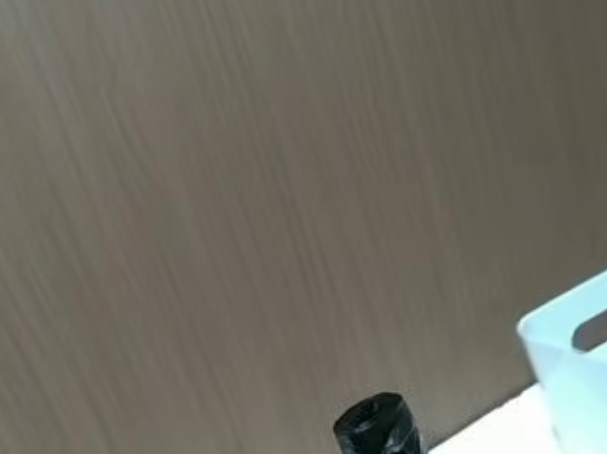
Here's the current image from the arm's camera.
- Camera distance of the surface at <60, 437>?
- 508 mm
- Camera distance of the surface at <349, 314>?
- 610 mm
- Camera distance of the surface at <14, 360>?
- 495 mm
